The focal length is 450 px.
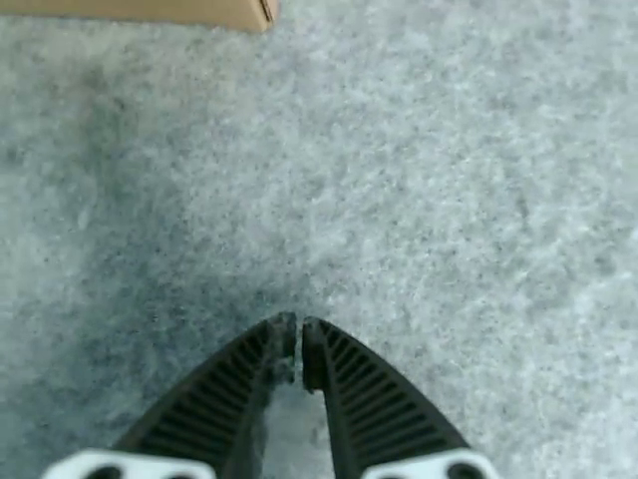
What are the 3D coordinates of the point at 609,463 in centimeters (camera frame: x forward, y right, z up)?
(12.4, 7.7, -6.2)

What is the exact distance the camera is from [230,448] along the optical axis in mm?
80

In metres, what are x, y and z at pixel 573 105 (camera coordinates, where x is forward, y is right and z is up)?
(0.138, 0.075, 0.041)

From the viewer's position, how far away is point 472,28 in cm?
14.5

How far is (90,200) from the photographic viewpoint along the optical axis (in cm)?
14.9

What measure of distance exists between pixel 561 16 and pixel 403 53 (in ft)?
0.167

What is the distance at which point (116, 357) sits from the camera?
0.141 m

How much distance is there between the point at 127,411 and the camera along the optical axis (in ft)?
0.453

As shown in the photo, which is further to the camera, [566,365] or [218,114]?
[218,114]

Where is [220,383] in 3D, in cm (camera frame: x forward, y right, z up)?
(9.6, -2.3, -3.1)

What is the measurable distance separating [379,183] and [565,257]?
5.9 cm

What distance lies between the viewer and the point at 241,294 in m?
0.139

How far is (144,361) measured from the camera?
140 millimetres

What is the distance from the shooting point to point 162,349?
139 millimetres

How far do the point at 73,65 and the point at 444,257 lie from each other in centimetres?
14.2

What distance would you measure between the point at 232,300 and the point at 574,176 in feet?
0.362

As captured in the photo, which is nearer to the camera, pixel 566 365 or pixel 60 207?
pixel 566 365

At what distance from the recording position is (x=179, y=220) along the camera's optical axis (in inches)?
5.70

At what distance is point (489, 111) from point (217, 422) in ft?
0.383

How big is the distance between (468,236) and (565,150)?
0.040m
